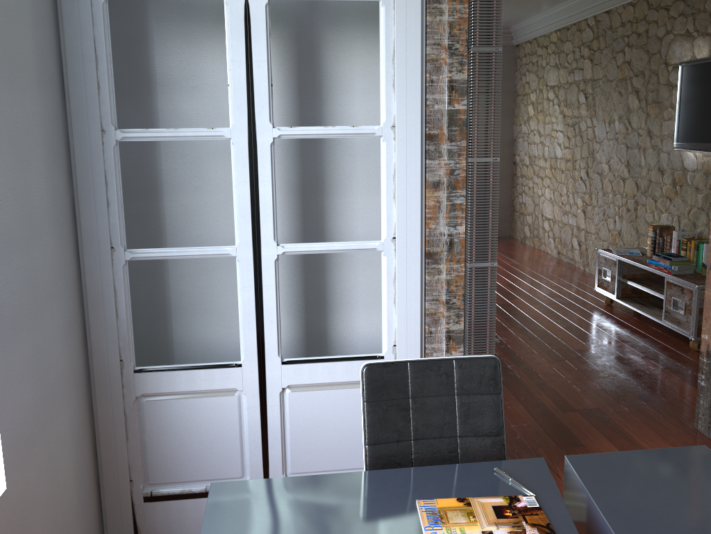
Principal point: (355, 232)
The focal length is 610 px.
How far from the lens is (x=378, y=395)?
1.81m

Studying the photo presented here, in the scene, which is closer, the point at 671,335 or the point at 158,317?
the point at 158,317

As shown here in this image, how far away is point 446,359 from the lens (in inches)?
73.2

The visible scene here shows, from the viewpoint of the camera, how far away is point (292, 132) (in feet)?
7.31

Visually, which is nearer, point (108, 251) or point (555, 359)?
point (108, 251)

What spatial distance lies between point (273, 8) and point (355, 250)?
3.41ft

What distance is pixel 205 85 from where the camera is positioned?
2507 mm

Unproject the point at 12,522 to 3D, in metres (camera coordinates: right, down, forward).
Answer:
(-0.92, 0.77, 1.64)

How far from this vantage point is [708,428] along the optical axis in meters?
3.19

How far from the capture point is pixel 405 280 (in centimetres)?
235

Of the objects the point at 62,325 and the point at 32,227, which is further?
the point at 62,325

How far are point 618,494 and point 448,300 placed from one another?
96 cm

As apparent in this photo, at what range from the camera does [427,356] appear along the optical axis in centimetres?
242

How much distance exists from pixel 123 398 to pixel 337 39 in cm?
164

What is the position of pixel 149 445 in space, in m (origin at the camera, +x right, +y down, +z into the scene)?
(-0.79, 0.82, 2.37)

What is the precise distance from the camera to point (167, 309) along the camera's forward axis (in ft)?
8.65

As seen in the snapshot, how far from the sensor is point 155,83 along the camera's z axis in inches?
97.9

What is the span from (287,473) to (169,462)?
458 mm

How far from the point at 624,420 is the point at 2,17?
11.2 feet

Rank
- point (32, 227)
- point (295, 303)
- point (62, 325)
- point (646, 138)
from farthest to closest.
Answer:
point (646, 138) → point (295, 303) → point (62, 325) → point (32, 227)

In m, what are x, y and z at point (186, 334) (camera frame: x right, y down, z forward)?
(-0.73, 0.44, 2.66)

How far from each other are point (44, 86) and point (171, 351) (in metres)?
1.22

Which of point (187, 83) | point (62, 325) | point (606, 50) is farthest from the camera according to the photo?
point (606, 50)
